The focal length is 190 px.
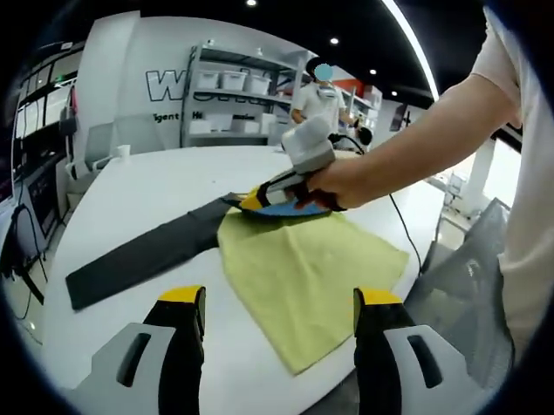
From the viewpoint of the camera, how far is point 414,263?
13.19 inches

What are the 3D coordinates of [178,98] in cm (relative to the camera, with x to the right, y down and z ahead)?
(-138.4, -152.5, 198.8)

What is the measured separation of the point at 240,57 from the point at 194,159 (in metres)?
2.02

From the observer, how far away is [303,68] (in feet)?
7.06

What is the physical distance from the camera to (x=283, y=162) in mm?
921

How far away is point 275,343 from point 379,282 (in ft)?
0.71

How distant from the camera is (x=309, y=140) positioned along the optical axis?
241 millimetres

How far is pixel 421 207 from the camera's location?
0.71m

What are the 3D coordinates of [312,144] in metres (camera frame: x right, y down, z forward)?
(0.049, -0.088, 0.243)

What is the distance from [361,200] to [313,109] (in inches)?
61.27

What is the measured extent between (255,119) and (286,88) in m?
0.79

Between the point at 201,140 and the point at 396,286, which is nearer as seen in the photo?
the point at 396,286

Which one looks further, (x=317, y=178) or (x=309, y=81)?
(x=309, y=81)

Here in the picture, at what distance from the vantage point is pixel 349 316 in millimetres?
220

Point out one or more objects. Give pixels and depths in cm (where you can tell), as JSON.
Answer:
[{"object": "grey chair", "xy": [469, 276]}, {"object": "round white table", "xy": [127, 189], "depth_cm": 44.0}, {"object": "yellow-green garment", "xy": [302, 269], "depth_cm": 29.8}, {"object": "long black template", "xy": [147, 256], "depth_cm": 25.2}, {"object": "standing person", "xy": [323, 95], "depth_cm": 143.6}]

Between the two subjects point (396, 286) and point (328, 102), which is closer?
point (396, 286)

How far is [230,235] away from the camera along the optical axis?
1.128ft

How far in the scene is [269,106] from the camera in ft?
9.51
